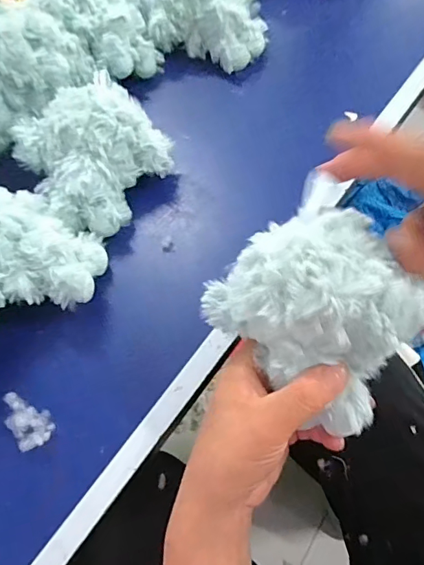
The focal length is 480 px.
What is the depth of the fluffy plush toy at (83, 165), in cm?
42.1
